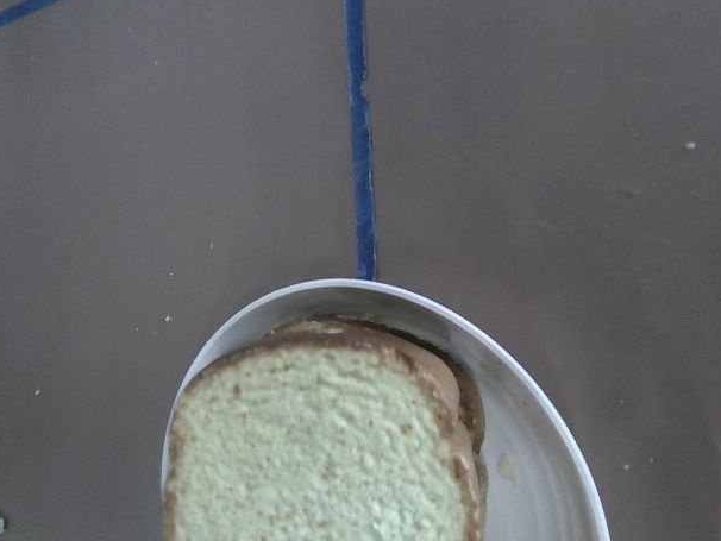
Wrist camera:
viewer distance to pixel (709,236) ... 8 inches
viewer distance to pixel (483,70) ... 9 inches
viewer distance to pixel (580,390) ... 8 inches
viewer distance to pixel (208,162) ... 12 inches
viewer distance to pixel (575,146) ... 8 inches
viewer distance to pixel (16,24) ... 14 inches
